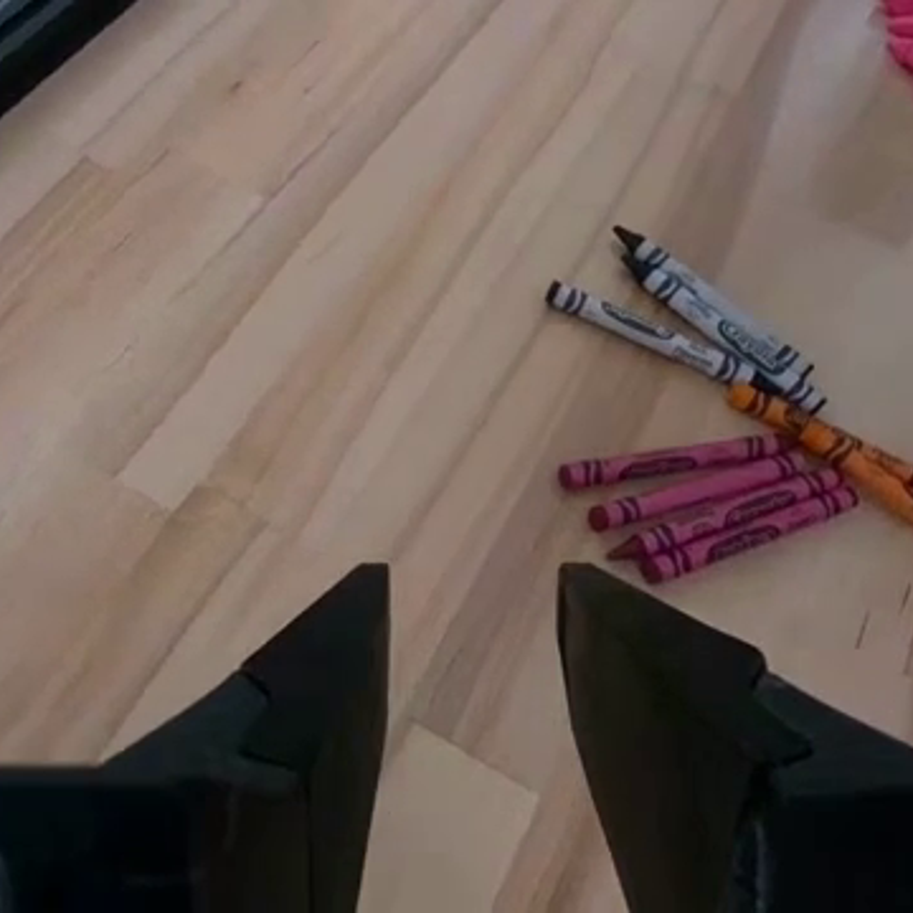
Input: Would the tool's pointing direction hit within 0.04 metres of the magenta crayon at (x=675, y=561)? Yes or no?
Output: no
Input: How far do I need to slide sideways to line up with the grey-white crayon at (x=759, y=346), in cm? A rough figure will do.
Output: right 12 centimetres
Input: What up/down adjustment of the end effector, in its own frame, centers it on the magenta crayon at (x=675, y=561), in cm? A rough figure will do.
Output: down 6 centimetres
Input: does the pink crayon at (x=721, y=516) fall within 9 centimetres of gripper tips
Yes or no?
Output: no
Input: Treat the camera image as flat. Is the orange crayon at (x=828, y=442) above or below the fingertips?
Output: above
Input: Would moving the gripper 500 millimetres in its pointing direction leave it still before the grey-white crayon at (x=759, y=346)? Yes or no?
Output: no
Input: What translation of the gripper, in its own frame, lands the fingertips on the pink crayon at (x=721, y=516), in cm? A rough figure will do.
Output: right 9 centimetres, down 5 centimetres and forward 15 centimetres
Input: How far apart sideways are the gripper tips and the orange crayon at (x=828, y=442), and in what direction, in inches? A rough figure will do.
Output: right 5 inches
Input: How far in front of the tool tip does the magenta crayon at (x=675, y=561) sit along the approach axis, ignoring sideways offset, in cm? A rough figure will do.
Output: 14 centimetres
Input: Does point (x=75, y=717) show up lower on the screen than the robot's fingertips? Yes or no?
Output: yes
